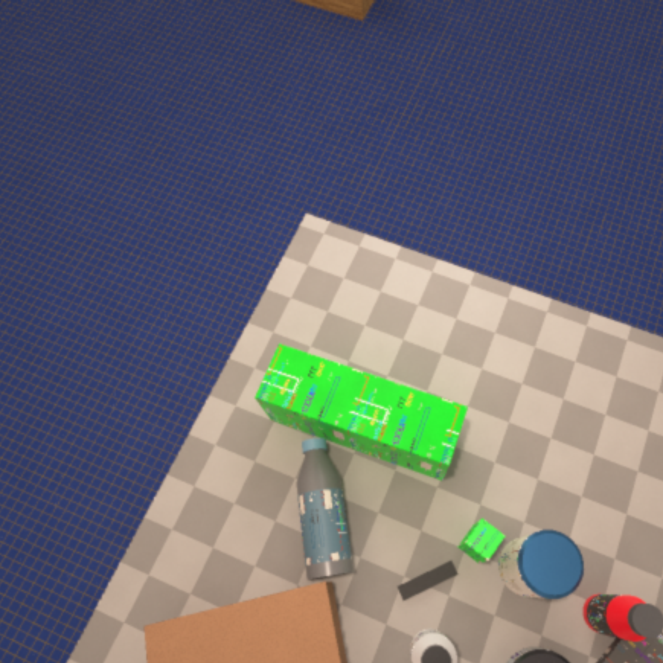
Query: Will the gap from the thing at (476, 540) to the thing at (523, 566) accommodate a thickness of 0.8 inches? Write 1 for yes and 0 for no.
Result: 0
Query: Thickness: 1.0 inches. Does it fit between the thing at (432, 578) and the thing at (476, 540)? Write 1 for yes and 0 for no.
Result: 0
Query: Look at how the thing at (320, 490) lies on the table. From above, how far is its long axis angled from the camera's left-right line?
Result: 83°
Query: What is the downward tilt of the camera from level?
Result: 66°
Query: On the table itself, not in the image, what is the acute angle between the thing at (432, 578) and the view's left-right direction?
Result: 22°
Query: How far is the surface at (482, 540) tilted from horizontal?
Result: 0°
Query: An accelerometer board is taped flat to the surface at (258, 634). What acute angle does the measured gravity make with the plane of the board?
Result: 90°
